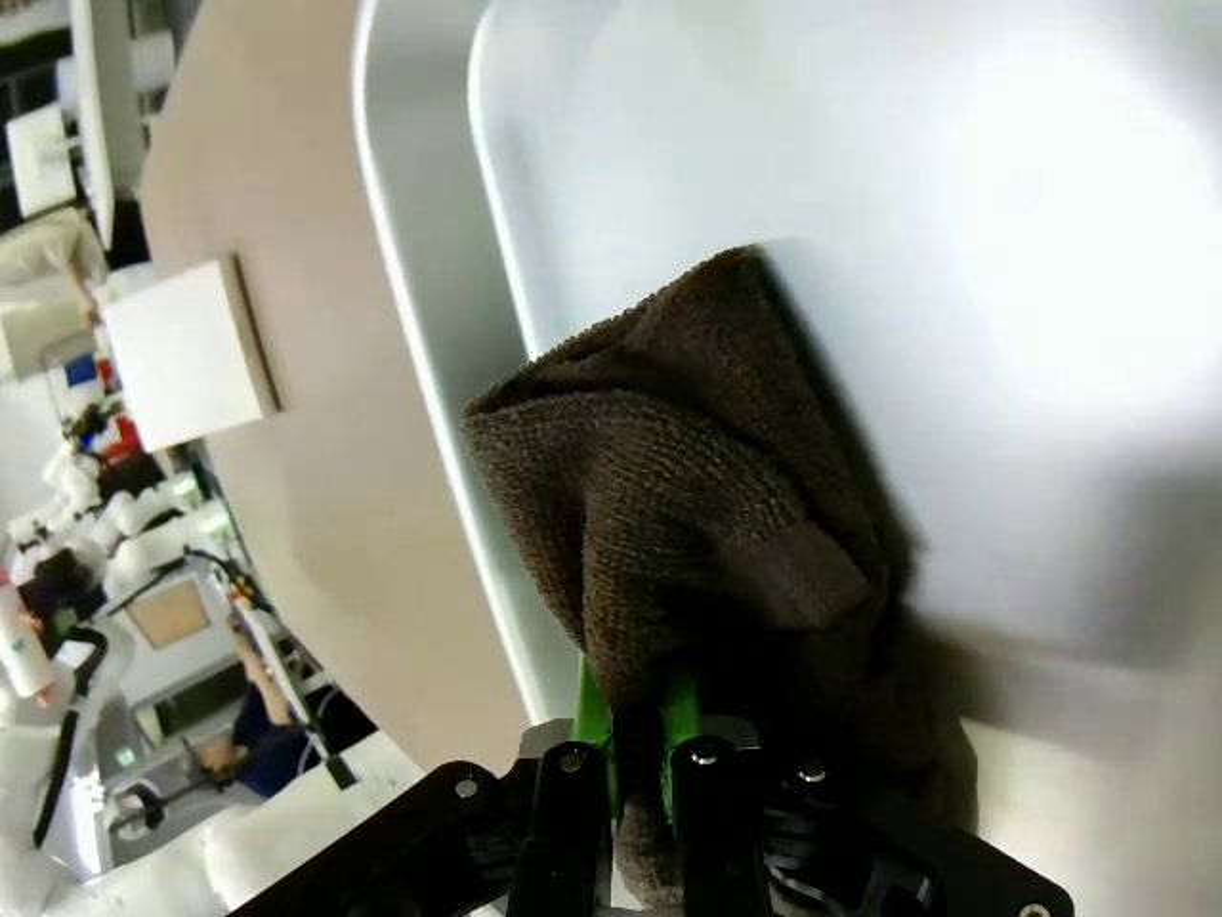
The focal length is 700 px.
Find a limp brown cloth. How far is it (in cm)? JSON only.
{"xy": [690, 497], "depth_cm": 11.0}
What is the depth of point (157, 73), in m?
2.804
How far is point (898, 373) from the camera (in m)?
0.105
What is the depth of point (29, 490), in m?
3.835
